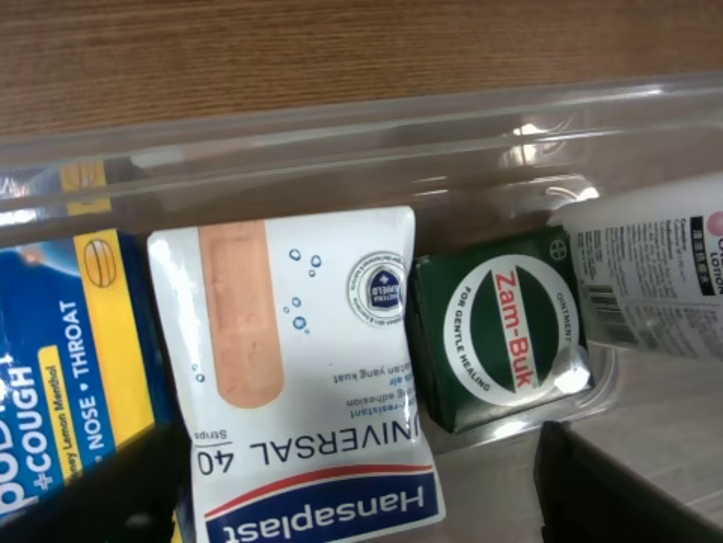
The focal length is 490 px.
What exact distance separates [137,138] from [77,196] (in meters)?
0.03

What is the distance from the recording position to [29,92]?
168 mm

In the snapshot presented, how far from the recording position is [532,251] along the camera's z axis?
0.18 m

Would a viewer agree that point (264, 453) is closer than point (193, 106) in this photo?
Yes

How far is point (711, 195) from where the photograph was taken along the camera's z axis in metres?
0.14

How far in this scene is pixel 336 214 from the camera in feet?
0.49

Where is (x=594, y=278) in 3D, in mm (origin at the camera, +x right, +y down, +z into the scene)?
(86, 3, 180)

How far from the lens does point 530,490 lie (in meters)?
0.22

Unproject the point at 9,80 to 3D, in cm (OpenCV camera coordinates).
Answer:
(-12.1, -6.6, 16.7)

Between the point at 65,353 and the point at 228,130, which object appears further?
the point at 228,130

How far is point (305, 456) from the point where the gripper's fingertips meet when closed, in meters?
0.06

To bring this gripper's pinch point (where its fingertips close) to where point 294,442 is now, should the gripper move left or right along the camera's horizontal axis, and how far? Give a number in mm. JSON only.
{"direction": "left", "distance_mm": 20}

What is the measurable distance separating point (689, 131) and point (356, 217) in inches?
7.34

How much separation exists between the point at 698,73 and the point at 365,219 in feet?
0.65

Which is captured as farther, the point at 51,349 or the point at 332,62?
the point at 332,62

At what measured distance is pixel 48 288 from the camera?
0.14 metres

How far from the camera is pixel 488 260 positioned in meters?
0.18

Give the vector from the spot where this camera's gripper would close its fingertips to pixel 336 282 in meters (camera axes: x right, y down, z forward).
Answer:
(-0.007, -0.030, 0.056)

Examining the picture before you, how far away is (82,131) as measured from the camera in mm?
172

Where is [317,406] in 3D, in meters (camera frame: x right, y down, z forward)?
(-0.014, 0.042, 0.151)

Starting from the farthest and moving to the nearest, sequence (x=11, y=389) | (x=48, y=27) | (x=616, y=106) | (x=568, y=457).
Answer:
(x=616, y=106) > (x=48, y=27) > (x=11, y=389) > (x=568, y=457)

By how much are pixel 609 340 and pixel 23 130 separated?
228 mm

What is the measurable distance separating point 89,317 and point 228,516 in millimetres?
72

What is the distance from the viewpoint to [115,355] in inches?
5.74

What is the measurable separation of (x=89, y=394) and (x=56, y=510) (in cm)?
9.3

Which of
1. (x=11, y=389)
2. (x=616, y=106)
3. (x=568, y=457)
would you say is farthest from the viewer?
(x=616, y=106)

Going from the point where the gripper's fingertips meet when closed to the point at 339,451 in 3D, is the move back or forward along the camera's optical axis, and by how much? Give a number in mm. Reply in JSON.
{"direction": "forward", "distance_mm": 58}
